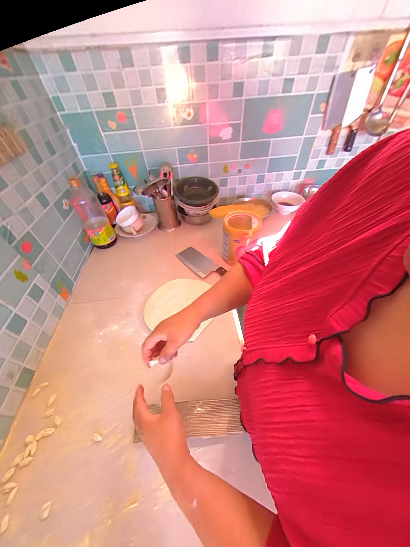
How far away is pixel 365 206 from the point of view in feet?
0.590

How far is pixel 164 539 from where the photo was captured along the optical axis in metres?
0.327

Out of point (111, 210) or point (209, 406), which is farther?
point (111, 210)

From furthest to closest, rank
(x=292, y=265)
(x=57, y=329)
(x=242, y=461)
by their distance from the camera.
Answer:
(x=57, y=329)
(x=242, y=461)
(x=292, y=265)

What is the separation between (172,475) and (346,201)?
390 mm

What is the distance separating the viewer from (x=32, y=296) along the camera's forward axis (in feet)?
1.759

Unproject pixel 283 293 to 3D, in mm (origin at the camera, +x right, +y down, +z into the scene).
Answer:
(101, 25, 241)

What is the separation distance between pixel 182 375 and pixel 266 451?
324 millimetres

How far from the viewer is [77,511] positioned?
349mm

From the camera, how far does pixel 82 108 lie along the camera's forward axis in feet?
2.586

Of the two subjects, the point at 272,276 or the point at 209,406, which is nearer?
the point at 272,276

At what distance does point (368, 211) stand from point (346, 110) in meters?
0.879

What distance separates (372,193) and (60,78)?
3.685 ft

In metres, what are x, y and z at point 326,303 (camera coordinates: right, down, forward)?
(0.126, 0.031, 0.194)

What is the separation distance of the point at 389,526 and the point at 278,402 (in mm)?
96

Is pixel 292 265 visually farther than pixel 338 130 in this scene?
No

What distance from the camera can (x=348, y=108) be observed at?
2.358ft

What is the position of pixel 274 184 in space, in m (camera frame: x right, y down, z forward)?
(0.352, -0.448, 0.947)

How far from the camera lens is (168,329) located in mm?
336

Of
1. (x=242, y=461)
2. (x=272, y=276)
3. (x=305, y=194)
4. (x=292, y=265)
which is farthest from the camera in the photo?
(x=305, y=194)

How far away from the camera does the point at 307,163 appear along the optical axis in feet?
2.899

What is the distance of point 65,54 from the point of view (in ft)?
2.159

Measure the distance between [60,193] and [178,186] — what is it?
1.552ft
